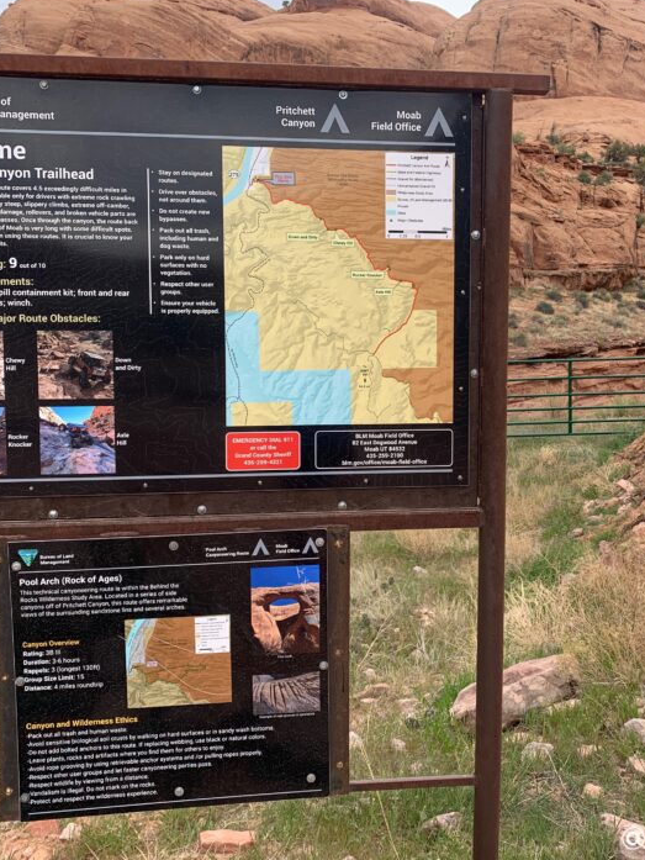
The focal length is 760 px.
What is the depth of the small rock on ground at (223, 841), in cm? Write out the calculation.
Edges: (198, 841), (254, 841)
Actual span ≈ 23.7 cm
Span in pixels = 254 − 198 = 56 px
Distance = focal length × actual span ÷ span in pixels = 760 × 23.7 ÷ 56 = 321.6 cm
